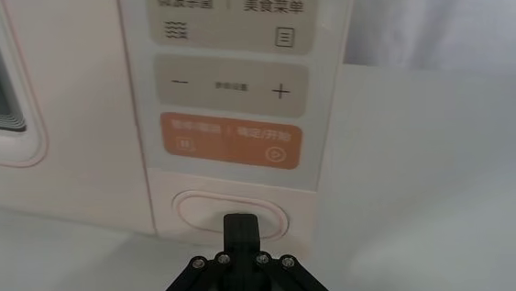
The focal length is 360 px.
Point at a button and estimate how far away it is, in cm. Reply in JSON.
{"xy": [258, 87], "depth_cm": 13.5}
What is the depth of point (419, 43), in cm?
45.1
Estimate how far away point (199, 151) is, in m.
0.158
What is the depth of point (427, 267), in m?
0.199
